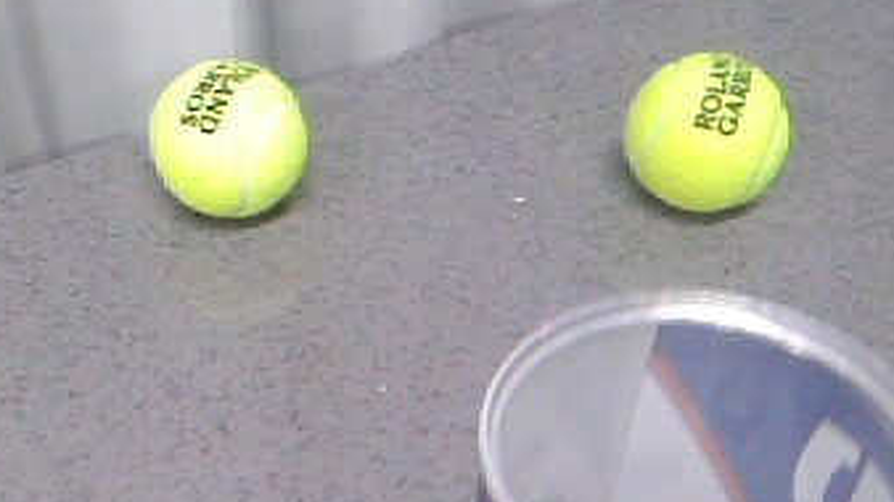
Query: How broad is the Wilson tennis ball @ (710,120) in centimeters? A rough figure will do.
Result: 7
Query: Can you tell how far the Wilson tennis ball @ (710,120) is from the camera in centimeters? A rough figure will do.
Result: 53
